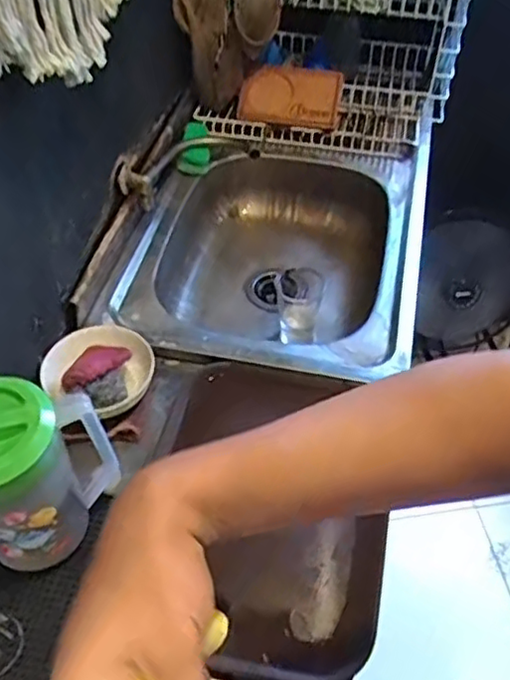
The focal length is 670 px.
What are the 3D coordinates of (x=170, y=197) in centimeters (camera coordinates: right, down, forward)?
(-14.8, -25.0, 118.1)

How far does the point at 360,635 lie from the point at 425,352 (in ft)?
3.836

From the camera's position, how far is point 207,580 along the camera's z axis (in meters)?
0.331

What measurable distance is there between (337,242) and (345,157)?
160 millimetres

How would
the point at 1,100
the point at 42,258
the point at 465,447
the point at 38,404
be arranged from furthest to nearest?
1. the point at 42,258
2. the point at 1,100
3. the point at 38,404
4. the point at 465,447

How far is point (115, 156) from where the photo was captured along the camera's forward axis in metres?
1.050

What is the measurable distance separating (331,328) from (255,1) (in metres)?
0.615

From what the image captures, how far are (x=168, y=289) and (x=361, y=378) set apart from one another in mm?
407

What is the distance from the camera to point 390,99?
1335 mm

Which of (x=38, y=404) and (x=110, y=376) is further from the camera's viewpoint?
(x=110, y=376)

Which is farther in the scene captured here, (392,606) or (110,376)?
(392,606)

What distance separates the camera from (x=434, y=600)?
4.930ft

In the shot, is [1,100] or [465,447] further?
[1,100]

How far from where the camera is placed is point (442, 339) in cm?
177.9

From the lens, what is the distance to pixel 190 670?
307mm

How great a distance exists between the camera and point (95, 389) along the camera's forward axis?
2.919 ft

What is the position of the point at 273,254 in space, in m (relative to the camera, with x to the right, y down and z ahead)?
(0.036, -0.165, 1.287)

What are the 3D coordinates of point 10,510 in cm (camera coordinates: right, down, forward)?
(-24.2, 16.9, 67.2)

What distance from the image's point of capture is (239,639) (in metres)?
0.709

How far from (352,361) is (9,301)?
0.461 metres

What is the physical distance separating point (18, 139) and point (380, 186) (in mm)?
666

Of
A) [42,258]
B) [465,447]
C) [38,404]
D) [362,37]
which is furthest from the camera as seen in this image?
[362,37]

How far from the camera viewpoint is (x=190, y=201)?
4.097 ft
